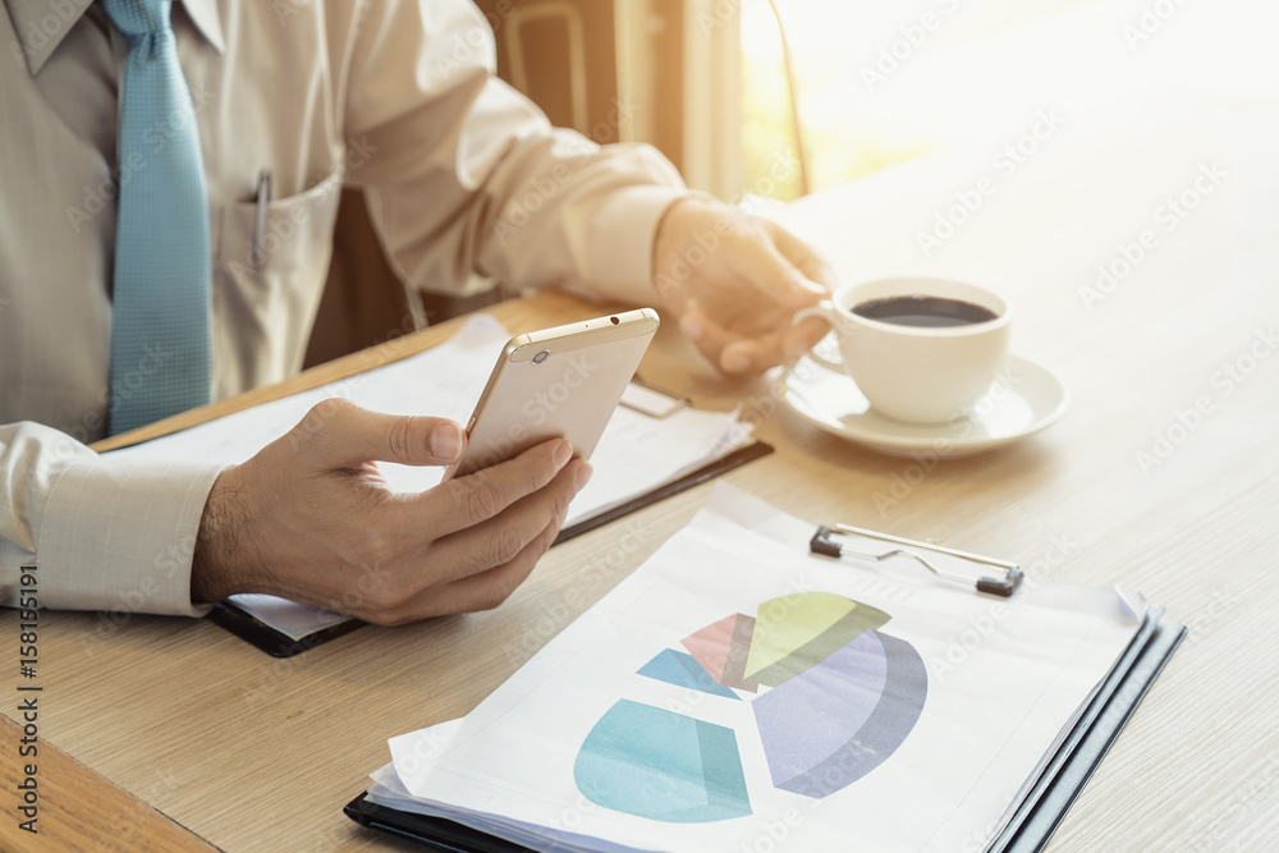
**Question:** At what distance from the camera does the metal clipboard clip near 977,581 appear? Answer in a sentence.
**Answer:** It's about 76.8 centimeters away.

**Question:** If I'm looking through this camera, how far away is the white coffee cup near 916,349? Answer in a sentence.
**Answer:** Its depth is about 87.5 centimeters.

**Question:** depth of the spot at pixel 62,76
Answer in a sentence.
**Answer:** I'd say 95.7 centimeters.

